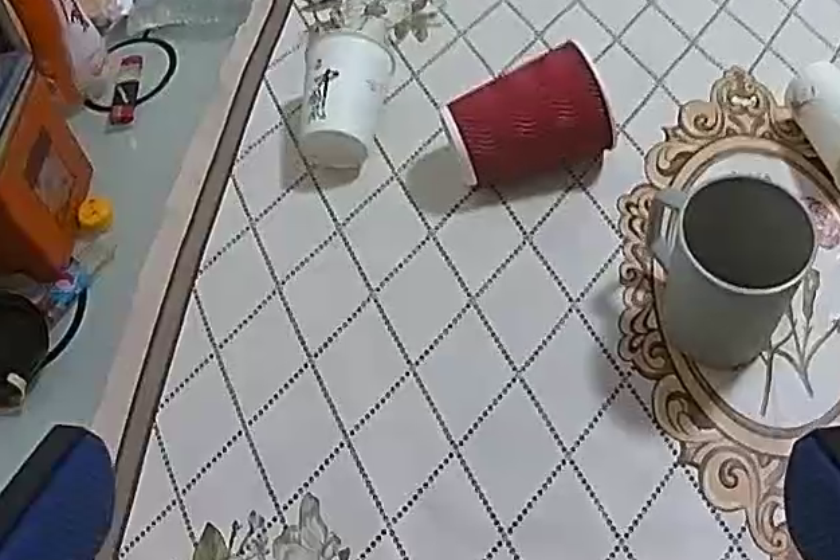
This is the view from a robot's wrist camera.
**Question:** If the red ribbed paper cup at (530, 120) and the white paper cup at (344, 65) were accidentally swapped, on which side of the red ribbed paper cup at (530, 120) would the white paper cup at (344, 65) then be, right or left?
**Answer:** Right

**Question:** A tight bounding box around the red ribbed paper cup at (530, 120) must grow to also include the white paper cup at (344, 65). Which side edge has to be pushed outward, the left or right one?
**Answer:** Left

